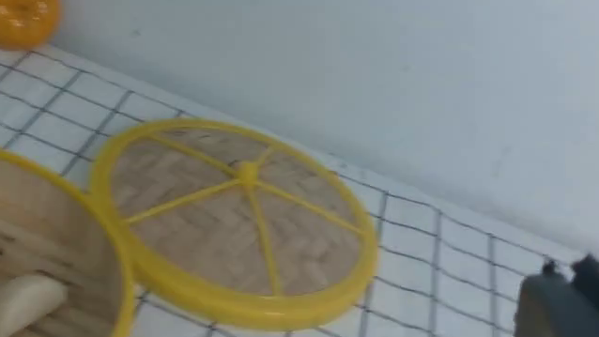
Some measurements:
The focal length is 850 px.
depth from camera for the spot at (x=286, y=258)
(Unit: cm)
Looks like 62.6 cm.

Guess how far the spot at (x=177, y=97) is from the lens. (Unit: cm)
Maybe 81.6 cm.

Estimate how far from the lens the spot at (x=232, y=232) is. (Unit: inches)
It's about 24.7 in away.

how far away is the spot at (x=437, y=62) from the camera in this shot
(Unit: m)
It's roughly 0.755 m from the lens.

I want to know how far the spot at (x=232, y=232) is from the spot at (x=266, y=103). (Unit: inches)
Estimated: 8.5 in.

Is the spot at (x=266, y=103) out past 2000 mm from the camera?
no

